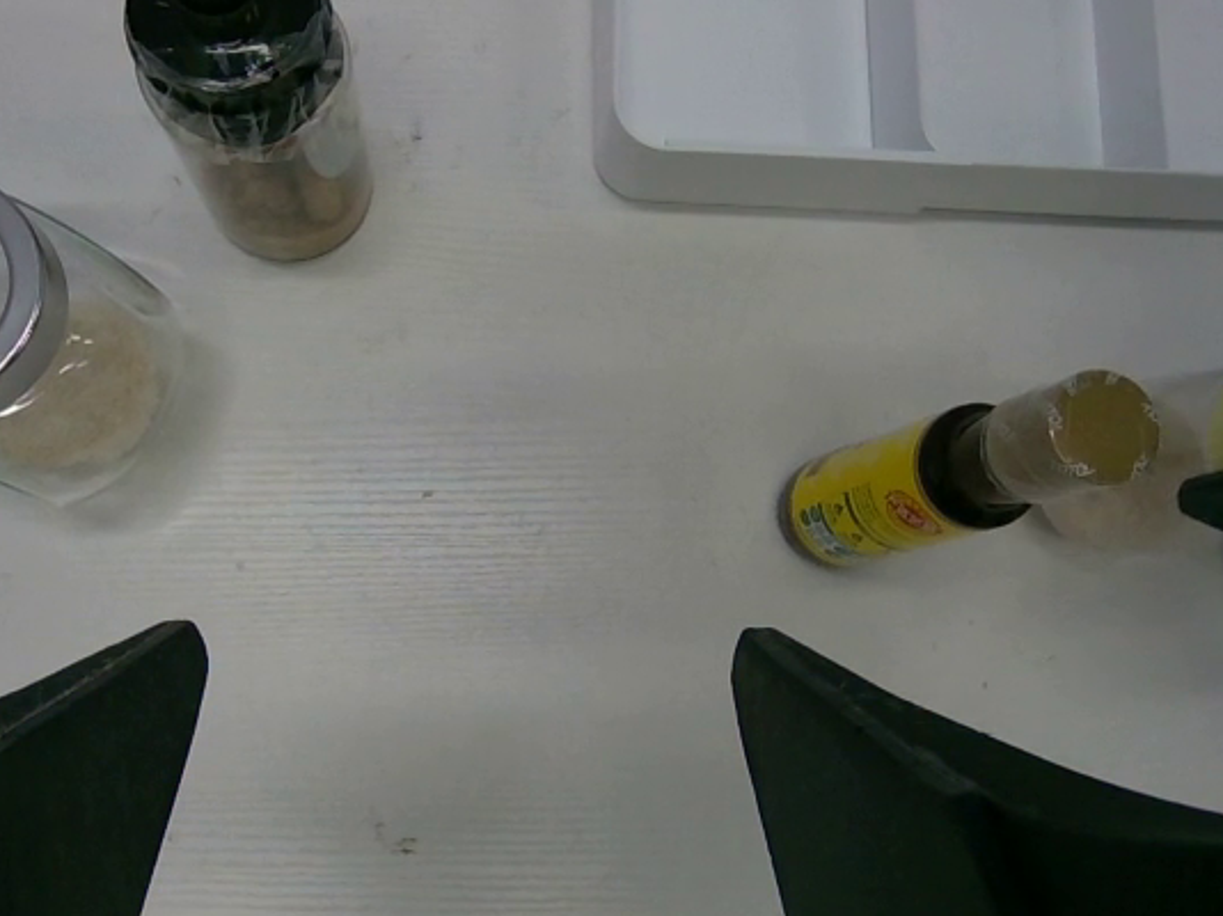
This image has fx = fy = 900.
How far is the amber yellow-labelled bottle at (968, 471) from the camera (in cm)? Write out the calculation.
Actual size ≈ 3.5 cm
Endpoints: (948, 410), (988, 530)
Size in pixels = √((988 − 948)² + (530 − 410)²) = 126 px
Depth = focal length × actual size ÷ size in pixels = 900 × 3.5 ÷ 126 = 25.0 cm
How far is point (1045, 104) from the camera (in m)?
0.373
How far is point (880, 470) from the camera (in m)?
0.271
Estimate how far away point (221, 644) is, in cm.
32.8
